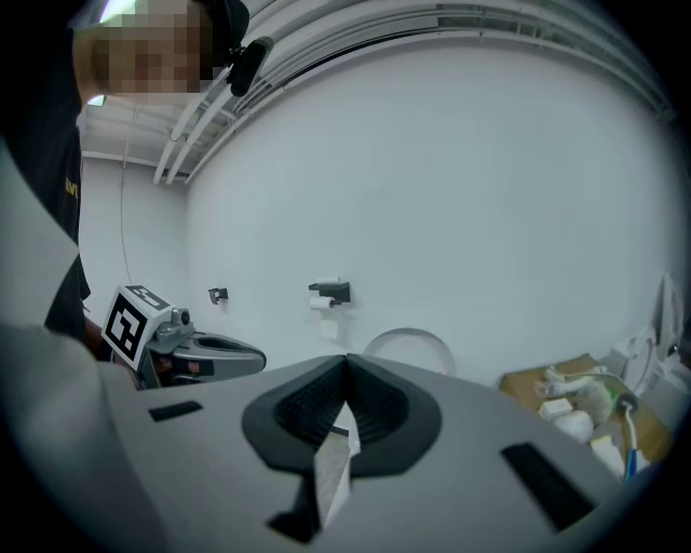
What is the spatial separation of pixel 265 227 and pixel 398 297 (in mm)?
864

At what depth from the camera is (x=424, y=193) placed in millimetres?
578

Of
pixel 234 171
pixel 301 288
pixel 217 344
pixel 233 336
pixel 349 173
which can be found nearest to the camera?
pixel 217 344

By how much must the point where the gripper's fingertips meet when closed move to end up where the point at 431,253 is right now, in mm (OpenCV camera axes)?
(343, -135, 486)

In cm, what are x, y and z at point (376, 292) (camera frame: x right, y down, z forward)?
(13.3, 7.9, 69.6)

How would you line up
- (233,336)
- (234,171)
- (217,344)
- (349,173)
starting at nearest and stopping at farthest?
1. (217,344)
2. (349,173)
3. (234,171)
4. (233,336)

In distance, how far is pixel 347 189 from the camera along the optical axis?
704 mm

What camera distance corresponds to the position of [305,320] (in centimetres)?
86.8

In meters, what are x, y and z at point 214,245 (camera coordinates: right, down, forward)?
(-1.189, -0.256, 1.225)

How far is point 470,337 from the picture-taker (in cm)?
54.9

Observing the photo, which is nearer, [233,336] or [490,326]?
[490,326]

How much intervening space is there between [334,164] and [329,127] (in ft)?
0.831

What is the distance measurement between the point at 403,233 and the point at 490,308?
1.535 feet

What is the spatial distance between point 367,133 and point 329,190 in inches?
13.52

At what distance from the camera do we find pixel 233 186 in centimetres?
105.6

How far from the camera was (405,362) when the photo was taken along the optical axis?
0.495m

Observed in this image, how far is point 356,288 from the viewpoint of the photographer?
730 millimetres

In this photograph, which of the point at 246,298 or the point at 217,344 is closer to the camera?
the point at 217,344

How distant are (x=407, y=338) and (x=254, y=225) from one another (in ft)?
3.541

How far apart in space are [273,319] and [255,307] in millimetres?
189

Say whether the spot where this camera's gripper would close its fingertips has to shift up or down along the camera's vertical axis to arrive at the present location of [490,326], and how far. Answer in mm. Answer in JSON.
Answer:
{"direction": "down", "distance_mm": 161}

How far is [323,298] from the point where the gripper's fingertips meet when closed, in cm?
60.2

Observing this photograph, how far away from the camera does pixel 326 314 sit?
2.503ft

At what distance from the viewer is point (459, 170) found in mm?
509

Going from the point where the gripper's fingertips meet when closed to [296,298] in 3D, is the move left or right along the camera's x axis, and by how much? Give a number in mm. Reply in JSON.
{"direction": "left", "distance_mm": 267}

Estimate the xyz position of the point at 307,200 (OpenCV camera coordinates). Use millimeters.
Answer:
(-201, -384, 792)

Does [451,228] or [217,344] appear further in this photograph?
[451,228]
